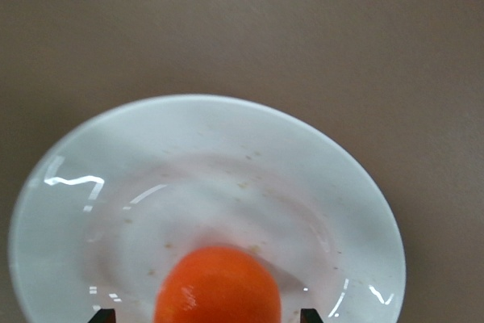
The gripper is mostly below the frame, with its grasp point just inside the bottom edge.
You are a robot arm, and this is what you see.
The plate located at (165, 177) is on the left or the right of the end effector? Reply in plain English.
Relative to my fingers, the plate located at (165, 177) is on my left.
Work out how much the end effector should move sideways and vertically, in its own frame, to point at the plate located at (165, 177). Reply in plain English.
The alignment correction needed for the plate located at (165, 177) in the gripper frame is 1 in left and 3 in up.
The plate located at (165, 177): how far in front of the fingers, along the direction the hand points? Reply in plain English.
Along where the gripper points, the separation between its tips and the plate located at (165, 177) is 1 in.
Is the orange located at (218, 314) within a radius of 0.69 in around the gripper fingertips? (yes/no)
Yes.
